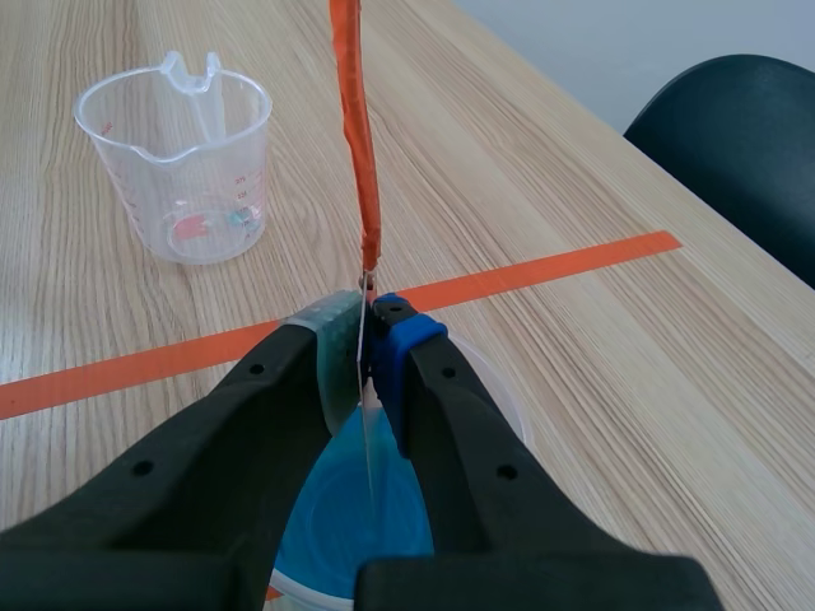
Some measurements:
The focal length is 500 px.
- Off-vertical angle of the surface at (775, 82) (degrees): 41°
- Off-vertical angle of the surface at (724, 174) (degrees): 21°
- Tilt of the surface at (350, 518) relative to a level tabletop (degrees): 4°
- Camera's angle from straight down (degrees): 42°
